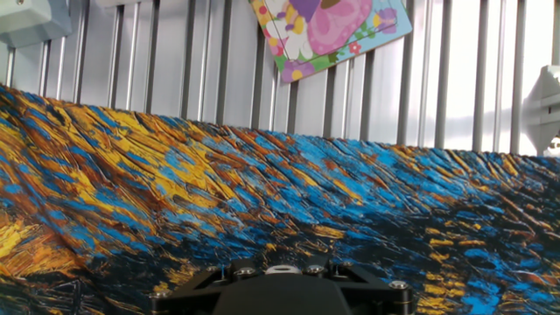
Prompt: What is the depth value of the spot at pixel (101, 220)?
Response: 43.7 centimetres

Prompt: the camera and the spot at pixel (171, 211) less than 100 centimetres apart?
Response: yes

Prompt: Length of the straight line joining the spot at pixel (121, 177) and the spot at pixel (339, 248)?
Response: 25.4 centimetres

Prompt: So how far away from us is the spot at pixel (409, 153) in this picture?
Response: 43.5 centimetres

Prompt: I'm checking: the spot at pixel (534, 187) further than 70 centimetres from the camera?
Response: no

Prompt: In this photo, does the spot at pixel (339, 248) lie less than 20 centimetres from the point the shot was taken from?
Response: no

